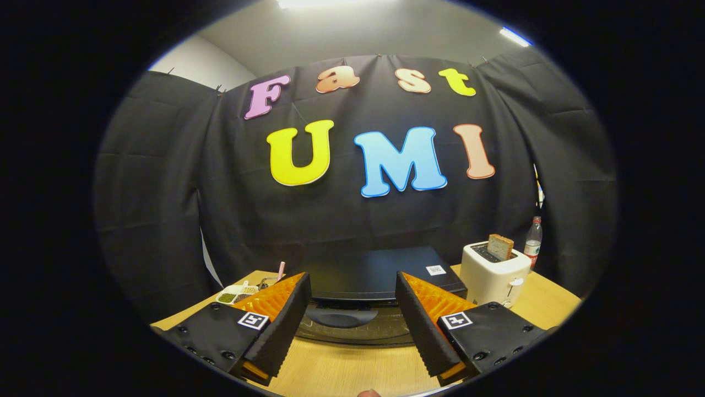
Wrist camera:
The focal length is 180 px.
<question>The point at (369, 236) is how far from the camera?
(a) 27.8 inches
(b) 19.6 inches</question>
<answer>a</answer>
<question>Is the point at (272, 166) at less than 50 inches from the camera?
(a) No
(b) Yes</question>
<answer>b</answer>
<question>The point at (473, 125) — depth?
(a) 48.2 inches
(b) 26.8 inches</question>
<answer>b</answer>
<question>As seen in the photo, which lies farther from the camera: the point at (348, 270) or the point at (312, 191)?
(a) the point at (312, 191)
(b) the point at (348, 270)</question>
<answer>a</answer>
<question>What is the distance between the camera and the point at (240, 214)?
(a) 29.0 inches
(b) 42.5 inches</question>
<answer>a</answer>
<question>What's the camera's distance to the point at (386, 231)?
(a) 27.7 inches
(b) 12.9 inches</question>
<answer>a</answer>
